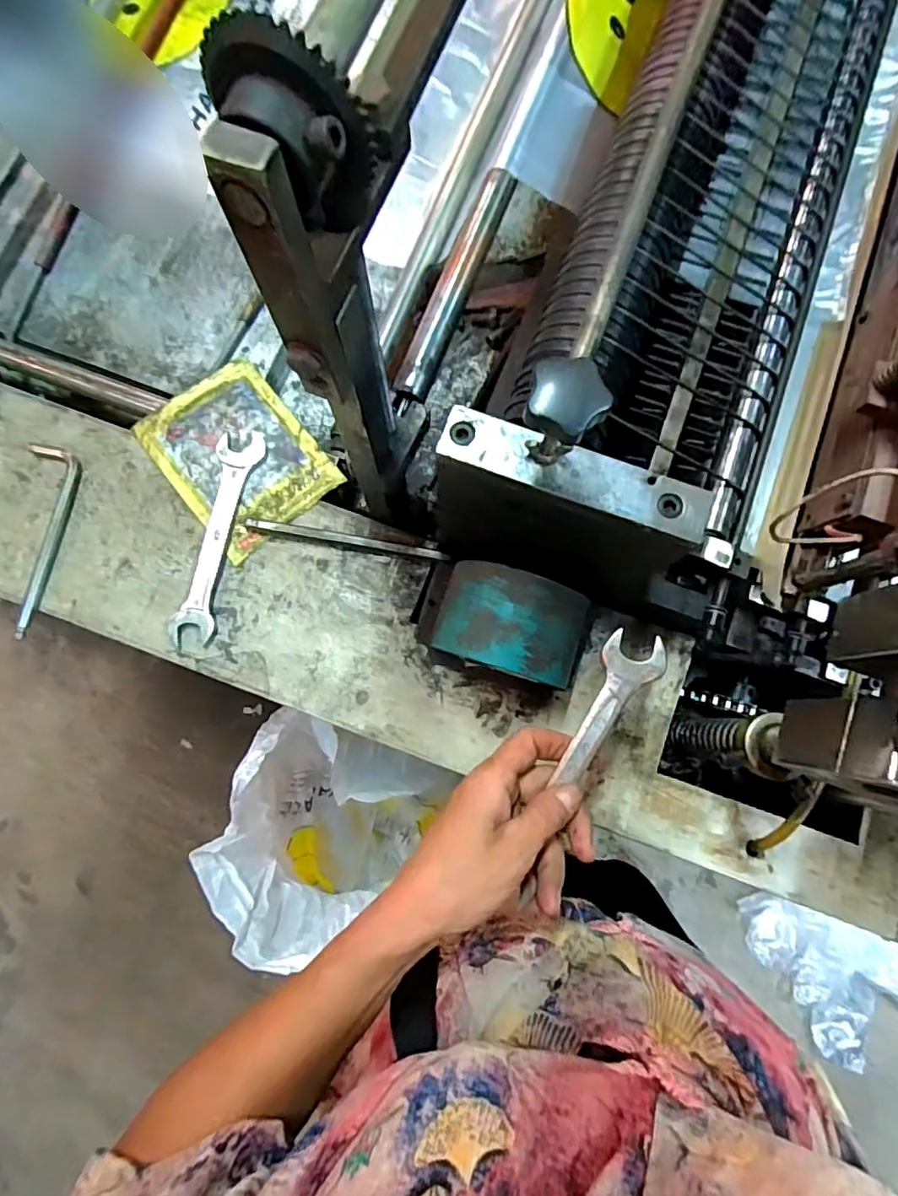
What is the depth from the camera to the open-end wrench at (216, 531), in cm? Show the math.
Edge pixels: (236, 436), (179, 652)
Physical size parallel to the image plane ~ 17.5 cm
Apparent size = sqrt((236 - 179)**2 + (652 - 436)**2) = 223 px
Focal length ~ 590 px
Distance from the camera = focal length * physical size / apparent size = 590 * 17.5 / 223 = 46.3 cm
